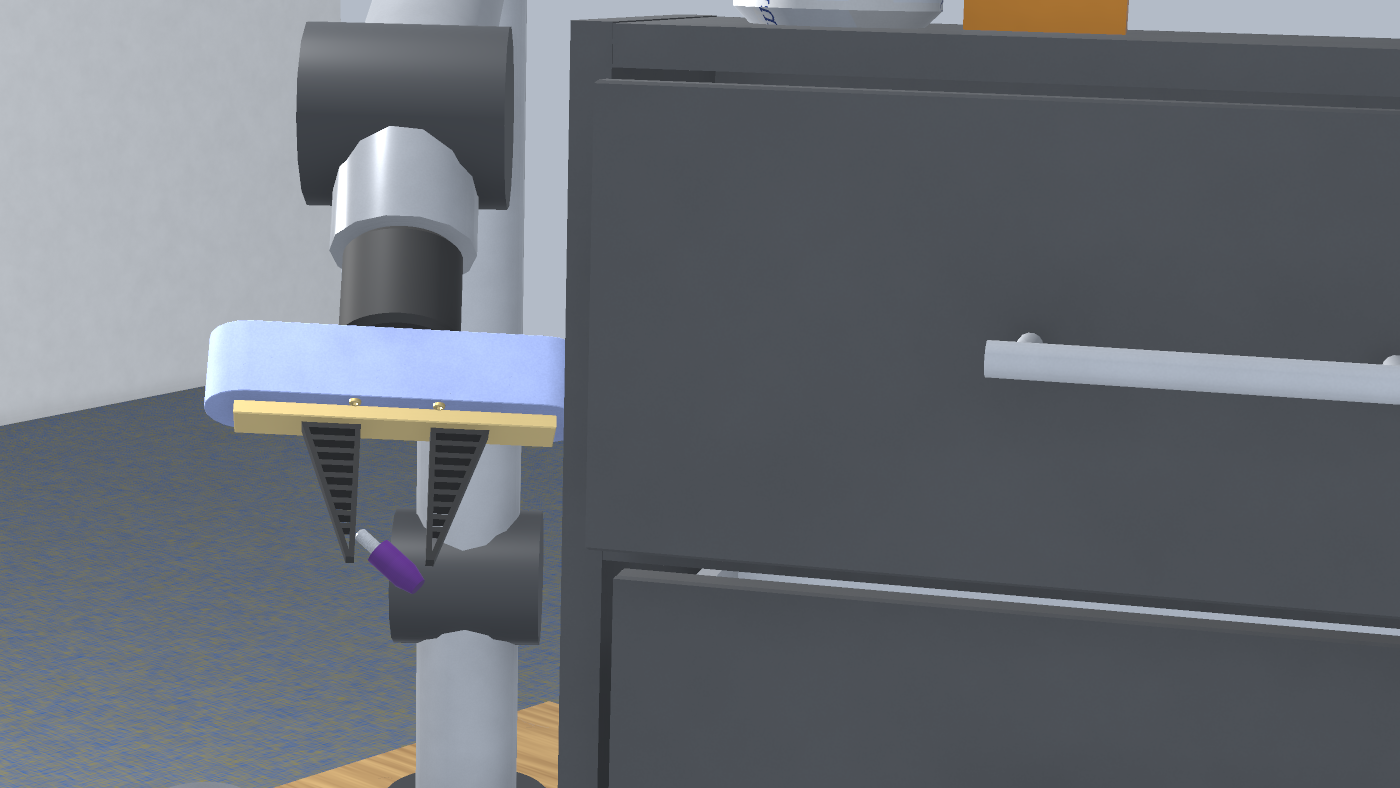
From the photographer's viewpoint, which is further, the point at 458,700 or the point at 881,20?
the point at 458,700

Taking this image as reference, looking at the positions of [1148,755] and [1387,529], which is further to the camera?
[1148,755]

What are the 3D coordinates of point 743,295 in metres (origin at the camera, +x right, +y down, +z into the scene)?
(0.014, -0.031, 0.725)

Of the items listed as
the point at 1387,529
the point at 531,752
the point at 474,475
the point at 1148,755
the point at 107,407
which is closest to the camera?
the point at 1387,529

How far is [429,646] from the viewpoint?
1.394m

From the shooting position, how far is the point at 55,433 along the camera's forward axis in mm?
5616

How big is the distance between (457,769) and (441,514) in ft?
1.630

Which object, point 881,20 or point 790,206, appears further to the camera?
point 881,20

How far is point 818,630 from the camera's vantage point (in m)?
0.775

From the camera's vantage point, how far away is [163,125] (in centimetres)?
604.1

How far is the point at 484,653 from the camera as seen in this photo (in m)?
1.389

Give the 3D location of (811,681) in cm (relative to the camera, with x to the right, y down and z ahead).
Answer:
(3.7, 9.7, 77.9)

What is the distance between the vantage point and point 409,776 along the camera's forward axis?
4.792 feet

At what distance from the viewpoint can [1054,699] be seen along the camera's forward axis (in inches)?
29.94

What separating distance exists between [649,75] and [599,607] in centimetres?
18.8

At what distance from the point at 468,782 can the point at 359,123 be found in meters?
0.544

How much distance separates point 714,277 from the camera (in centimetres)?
72.6

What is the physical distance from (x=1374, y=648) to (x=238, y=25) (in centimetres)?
579.1

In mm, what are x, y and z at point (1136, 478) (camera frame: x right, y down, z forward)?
(133, 26, 706)

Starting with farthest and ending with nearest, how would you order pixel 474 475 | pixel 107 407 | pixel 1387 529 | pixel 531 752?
1. pixel 107 407
2. pixel 531 752
3. pixel 474 475
4. pixel 1387 529

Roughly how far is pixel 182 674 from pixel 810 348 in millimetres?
3201

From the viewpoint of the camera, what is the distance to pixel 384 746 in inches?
135.75

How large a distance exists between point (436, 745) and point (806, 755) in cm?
65.4
